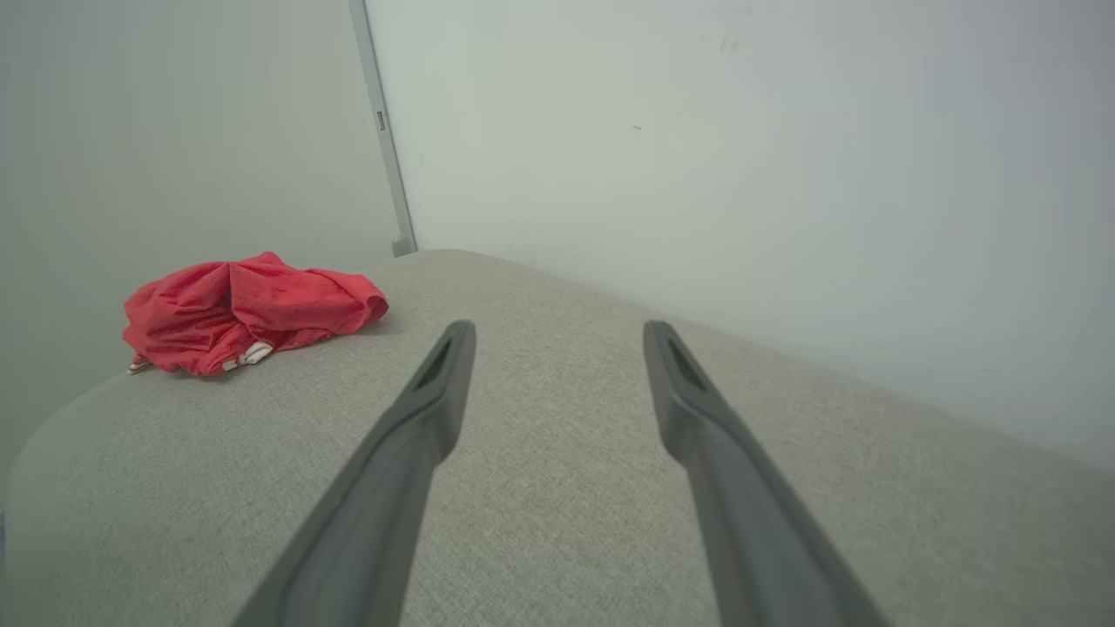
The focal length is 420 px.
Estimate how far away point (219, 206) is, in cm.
72.1
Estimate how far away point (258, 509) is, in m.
0.256
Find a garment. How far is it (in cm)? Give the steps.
Location: (226, 306)
Edges: (236, 262), (265, 356)
Size in the image = √((265 - 236)² + (356 - 262)²) = 98 px
Real size ≈ 8.8 cm
Depth = focal length × real size / size in the image = 420 × 8.8 / 98 = 37.7 cm
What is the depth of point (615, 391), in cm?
33.1
